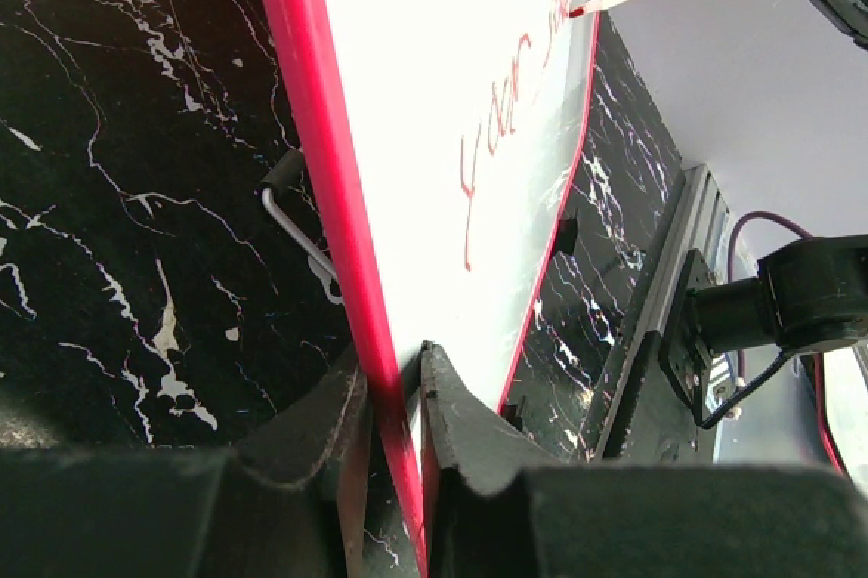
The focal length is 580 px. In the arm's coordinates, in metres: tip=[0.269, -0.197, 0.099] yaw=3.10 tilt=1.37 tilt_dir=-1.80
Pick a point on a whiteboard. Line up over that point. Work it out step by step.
Whiteboard: pixel (435, 61)
Where the gripper would land: (226, 413)
Offset right in the image ~ -0.032 m (measured in the arm's xy plane; from this camera angle, the point appears right of the landing spot)
Offset up in the image ~ 0.045 m
Image right, in the arm's axes = (cos(yaw), sin(yaw)) = (cos(3.10), sin(3.10)) = (-0.999, 0.042)
Image up, in the arm's axes = (-sin(yaw), cos(yaw)) = (-0.042, -0.999)
Move = offset right * image right + offset up * image up = -0.032 * (-0.999, 0.042) + 0.045 * (-0.042, -0.999) = (0.030, -0.046) m
New position = tip + move = (0.269, -0.197) + (0.030, -0.046) = (0.299, -0.243) m
Length of the move = sqrt(0.030**2 + (-0.046)**2) = 0.055 m
Lined up before the move (within 0.02 m)? 0.055 >= 0.02, so no
